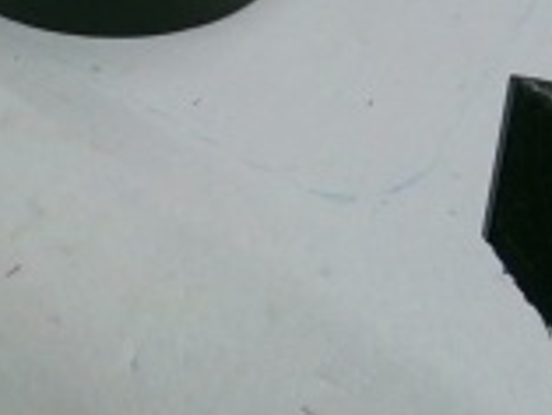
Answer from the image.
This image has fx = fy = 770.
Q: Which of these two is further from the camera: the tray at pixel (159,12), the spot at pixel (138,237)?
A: the tray at pixel (159,12)
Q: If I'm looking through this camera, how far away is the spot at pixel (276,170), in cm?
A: approximately 24.0 cm
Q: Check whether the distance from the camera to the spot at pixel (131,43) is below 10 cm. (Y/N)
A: N
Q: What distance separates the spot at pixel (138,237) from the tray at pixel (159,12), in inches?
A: approximately 3.8 in
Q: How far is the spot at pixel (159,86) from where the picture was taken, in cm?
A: approximately 25.9 cm
